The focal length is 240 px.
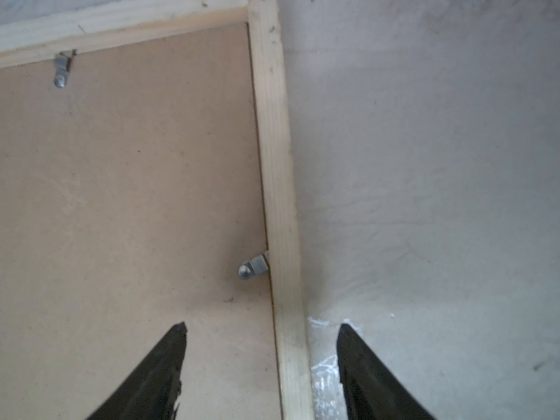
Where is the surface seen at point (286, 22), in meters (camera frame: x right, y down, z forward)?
(0.003, -0.095, 0.128)

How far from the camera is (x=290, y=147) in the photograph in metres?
0.126

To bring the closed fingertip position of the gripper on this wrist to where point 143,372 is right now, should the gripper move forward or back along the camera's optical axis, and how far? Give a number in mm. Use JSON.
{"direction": "back", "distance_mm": 28}

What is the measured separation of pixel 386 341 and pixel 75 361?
178 mm

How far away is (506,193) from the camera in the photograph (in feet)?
0.419

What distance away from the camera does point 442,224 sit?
128 mm

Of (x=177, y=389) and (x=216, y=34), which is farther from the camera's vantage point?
(x=216, y=34)

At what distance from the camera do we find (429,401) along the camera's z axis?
12.9cm

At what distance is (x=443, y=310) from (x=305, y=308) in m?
0.070

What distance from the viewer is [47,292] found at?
0.429 feet

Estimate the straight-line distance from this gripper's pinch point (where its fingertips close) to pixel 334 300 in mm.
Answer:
52

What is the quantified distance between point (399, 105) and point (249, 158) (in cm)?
8.2

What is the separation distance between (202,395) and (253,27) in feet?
0.626

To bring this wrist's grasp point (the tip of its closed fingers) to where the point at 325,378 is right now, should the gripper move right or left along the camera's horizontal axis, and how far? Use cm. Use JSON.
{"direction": "right", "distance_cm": 3.3}

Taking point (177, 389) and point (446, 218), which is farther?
point (446, 218)

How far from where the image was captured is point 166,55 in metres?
0.129

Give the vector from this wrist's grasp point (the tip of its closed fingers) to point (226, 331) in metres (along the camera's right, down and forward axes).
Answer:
(-0.021, 0.014, 0.036)

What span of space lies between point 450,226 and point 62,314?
0.222 meters

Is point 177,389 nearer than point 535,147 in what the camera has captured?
Yes

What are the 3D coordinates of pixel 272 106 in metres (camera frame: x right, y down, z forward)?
(-0.004, -0.051, 0.125)

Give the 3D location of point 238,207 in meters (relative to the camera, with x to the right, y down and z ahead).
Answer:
(-0.023, -0.001, 0.130)

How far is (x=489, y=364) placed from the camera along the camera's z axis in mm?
129

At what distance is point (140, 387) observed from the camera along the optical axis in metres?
0.062

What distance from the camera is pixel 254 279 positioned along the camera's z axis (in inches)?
5.12

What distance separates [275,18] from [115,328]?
0.184m
